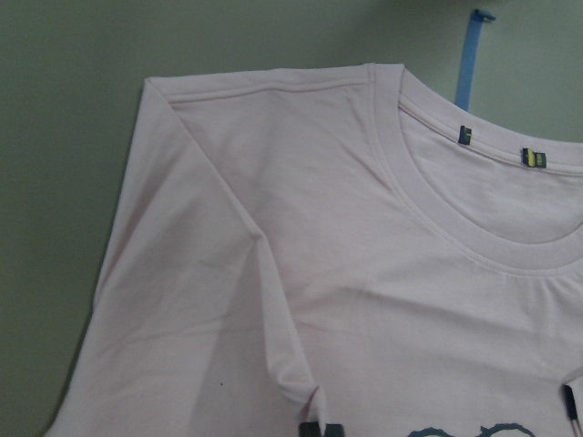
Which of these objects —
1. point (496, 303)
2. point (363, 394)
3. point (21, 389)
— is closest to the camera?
point (21, 389)

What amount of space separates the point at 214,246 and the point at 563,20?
0.995ft

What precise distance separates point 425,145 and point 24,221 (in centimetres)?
22.6

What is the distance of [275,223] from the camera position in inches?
9.14

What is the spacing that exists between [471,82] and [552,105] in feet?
0.21

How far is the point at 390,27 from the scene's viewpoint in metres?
0.28

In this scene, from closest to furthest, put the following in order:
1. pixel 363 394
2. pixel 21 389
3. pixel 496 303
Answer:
pixel 21 389
pixel 363 394
pixel 496 303

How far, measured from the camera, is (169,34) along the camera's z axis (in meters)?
0.24

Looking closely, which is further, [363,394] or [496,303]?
[496,303]

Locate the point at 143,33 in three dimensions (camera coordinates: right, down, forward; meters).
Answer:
(-0.084, -0.106, 0.239)

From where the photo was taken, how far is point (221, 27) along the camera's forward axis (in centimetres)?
25.0

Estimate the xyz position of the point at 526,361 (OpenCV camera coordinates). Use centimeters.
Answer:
(13.7, 8.2, 24.6)

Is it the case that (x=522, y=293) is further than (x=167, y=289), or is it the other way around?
(x=522, y=293)

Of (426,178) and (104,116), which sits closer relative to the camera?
(104,116)

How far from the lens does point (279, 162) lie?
240 mm

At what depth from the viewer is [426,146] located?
26.3 centimetres

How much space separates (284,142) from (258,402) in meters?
0.14

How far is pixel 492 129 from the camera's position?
0.906 ft

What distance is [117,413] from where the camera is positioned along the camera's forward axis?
0.20m

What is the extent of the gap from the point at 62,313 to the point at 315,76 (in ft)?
0.62

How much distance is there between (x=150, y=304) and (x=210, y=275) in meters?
0.03

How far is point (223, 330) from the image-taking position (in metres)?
0.21

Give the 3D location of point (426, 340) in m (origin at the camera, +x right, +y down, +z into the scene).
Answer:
(0.075, 0.067, 0.236)
